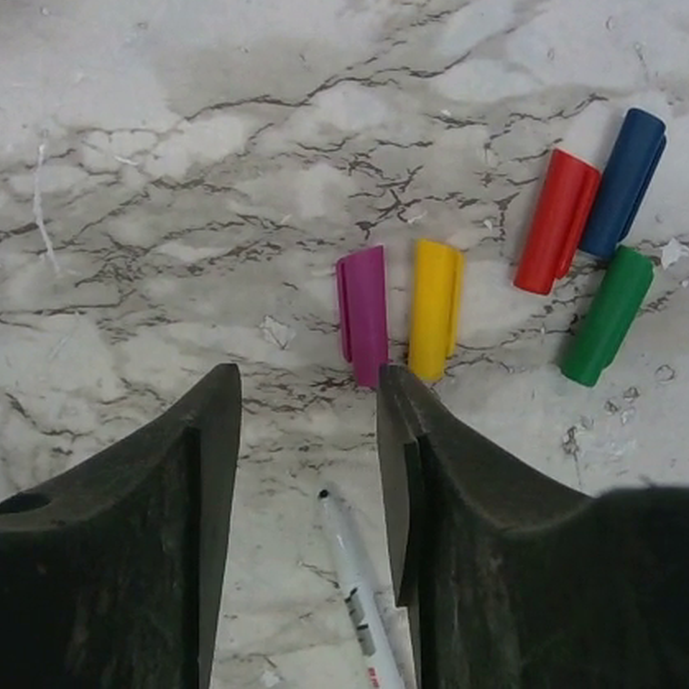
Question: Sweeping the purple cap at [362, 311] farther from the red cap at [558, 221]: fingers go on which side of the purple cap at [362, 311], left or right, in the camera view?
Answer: right

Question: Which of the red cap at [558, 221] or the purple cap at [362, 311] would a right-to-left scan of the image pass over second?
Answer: the purple cap

